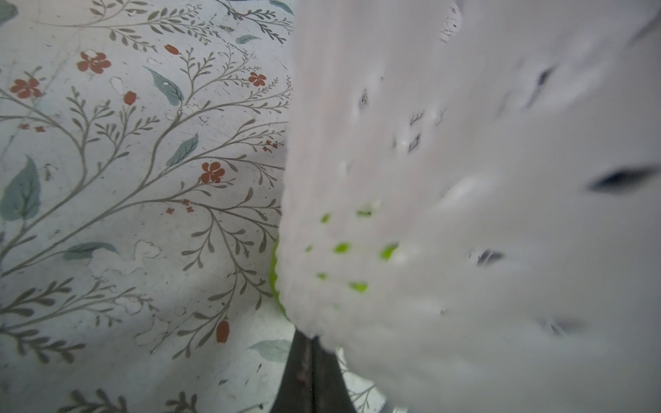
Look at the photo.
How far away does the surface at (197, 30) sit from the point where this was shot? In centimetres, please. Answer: 17.8 centimetres
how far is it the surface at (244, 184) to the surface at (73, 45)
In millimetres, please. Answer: 129 millimetres
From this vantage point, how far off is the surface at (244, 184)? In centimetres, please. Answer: 15.7 centimetres
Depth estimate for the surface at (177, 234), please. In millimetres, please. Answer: 133 millimetres
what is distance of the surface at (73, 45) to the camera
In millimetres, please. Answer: 141 millimetres
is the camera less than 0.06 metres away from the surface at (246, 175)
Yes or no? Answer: no
